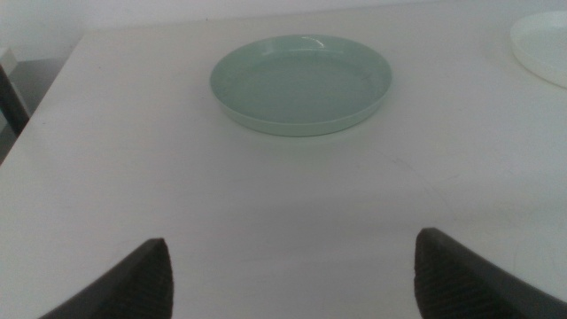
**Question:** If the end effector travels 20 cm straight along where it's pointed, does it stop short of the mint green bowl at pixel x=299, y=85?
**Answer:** yes

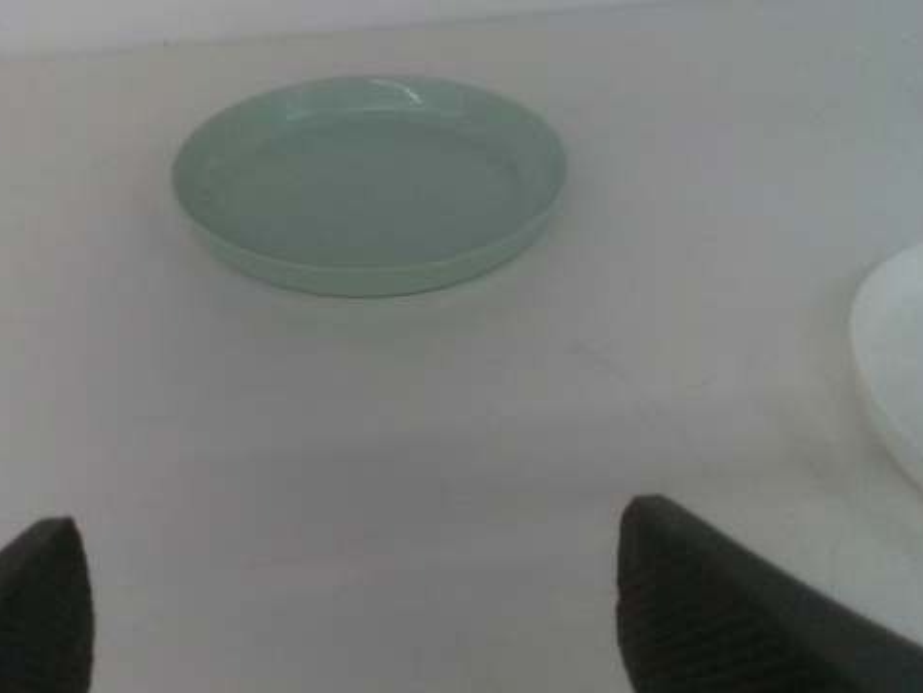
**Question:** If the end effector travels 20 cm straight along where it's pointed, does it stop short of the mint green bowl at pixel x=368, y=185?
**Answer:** yes

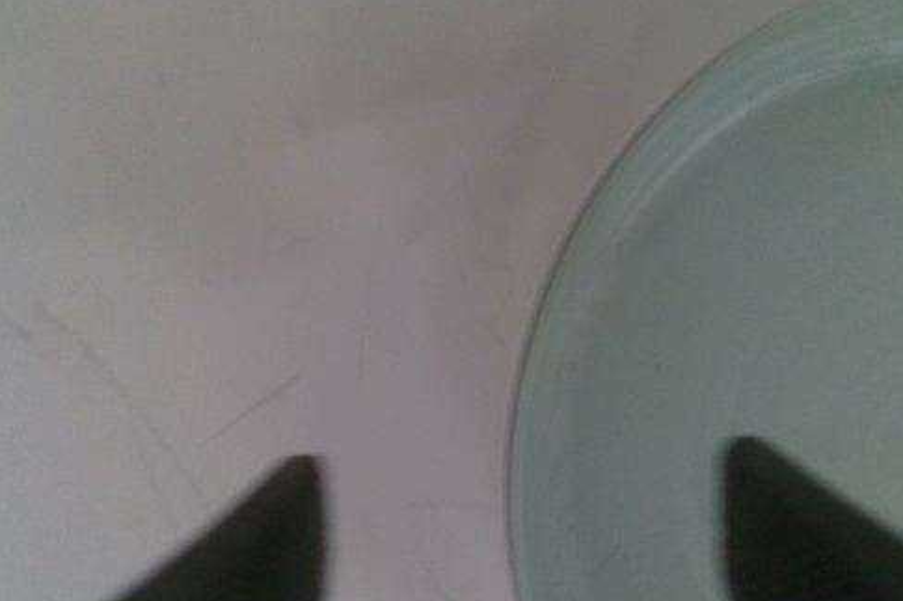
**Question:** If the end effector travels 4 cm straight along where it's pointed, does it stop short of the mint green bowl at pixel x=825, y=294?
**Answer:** yes

